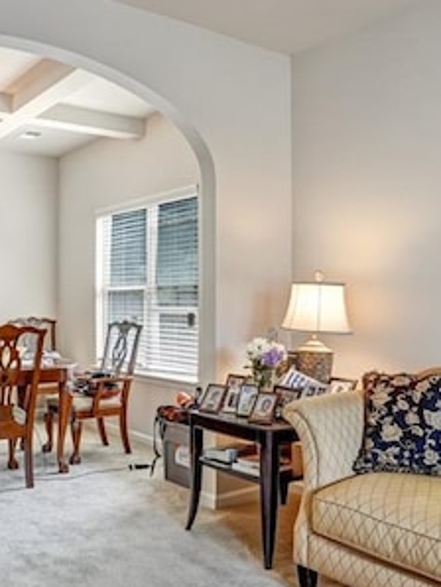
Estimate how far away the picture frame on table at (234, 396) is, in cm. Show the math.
Endpoints: (238, 374), (228, 412)
Real size ≈ 20.0 cm
Size in pixels = sqrt((238 - 228)^2 + (412 - 374)^2) = 39 px
Focal length ≈ 660 px
Depth = focal length * real size / size in pixels = 660 * 20.0 / 39 = 338.5 cm
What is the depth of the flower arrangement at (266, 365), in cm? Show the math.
Endpoints: (265, 337), (265, 388)
Real size ≈ 25.3 cm
Size in pixels = 388 - 337 = 51 px
Depth = focal length * real size / size in pixels = 660 * 25.3 / 51 = 327.4 cm
